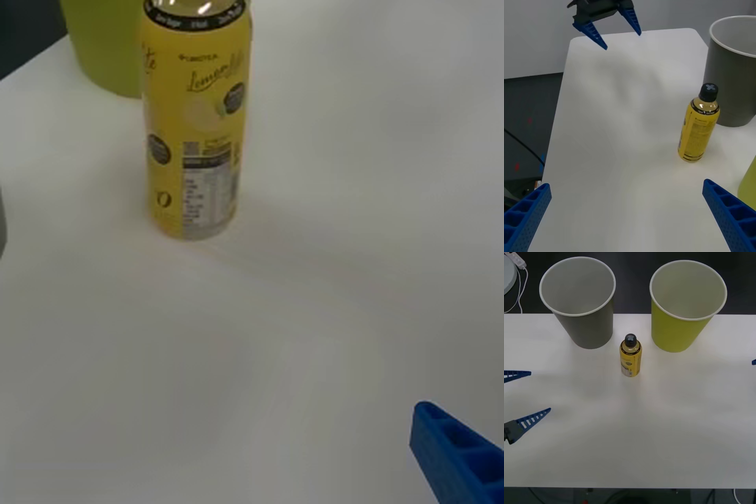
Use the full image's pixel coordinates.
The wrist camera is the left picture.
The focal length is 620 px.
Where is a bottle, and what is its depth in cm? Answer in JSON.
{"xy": [194, 77], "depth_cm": 32.9}
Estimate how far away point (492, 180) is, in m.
0.477
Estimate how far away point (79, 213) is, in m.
0.450
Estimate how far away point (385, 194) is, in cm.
46.5
